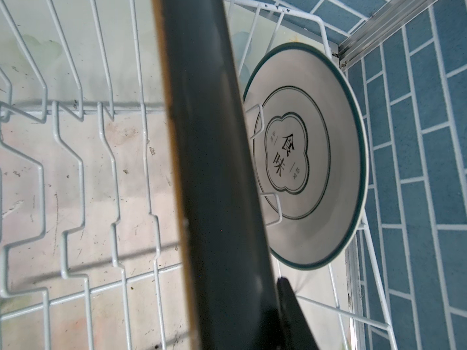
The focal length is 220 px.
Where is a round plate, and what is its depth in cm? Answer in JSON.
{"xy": [309, 156], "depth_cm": 18.4}
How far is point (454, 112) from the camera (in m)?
0.295
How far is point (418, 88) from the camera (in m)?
0.341
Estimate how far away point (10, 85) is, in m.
0.197
